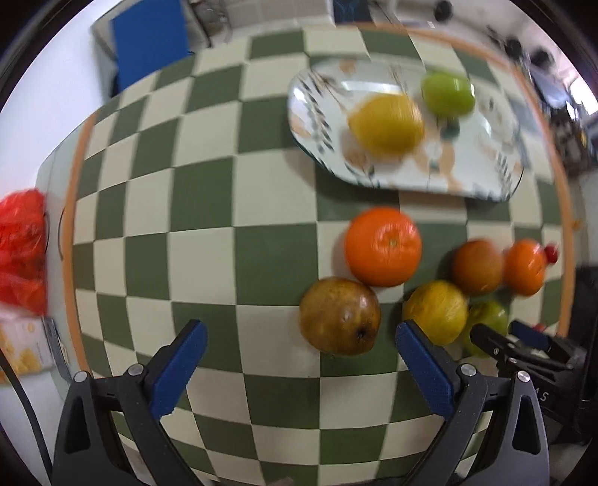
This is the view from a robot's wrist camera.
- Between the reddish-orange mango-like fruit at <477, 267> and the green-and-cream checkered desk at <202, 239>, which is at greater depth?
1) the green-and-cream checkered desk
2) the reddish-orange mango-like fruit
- 1
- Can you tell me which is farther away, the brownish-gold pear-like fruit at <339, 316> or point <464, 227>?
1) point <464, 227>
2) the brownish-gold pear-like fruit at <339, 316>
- 1
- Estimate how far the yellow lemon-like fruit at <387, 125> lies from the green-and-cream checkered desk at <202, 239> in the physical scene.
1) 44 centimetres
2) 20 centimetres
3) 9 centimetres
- 2
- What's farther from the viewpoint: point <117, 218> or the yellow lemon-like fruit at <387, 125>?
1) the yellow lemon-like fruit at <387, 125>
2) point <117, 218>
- 2
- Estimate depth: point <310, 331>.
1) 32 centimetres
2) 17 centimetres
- 2
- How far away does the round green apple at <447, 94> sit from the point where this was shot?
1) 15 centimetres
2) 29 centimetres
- 1
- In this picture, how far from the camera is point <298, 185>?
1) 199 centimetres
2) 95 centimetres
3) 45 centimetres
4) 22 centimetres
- 4
